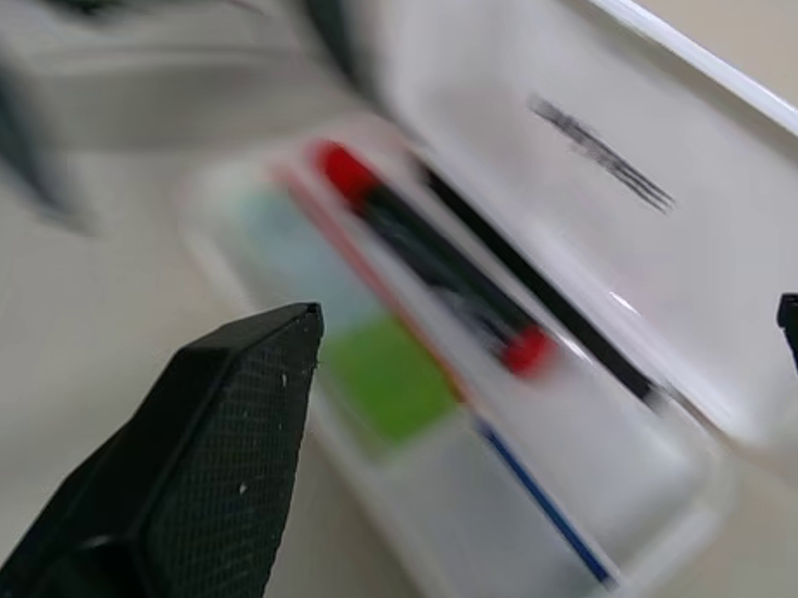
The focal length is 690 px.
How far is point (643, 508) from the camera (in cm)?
19.5
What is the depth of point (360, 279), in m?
0.238
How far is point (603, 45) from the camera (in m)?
0.202
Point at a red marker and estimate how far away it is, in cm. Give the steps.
Position in the image: (506, 332)
Edges: (415, 272), (447, 240)
Apparent size = sqrt((447 - 415)**2 + (272 - 240)**2) = 45 px
Real size ~ 1.6 cm
Depth = focal length * real size / apparent size = 690 * 1.6 / 45 = 24.5 cm
